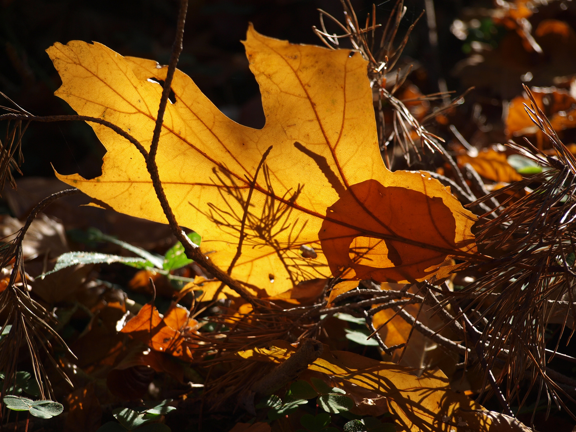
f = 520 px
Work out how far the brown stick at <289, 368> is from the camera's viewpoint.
Looks like 15.8 cm.
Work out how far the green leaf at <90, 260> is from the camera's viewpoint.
Looks like 22.0 cm.
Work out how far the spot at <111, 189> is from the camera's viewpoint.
Looks like 17.3 cm.
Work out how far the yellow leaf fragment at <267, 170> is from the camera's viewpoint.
Looks like 16.5 cm.
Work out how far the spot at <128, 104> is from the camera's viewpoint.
Looks like 16.3 cm.
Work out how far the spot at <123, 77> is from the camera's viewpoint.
Looks like 16.1 cm.
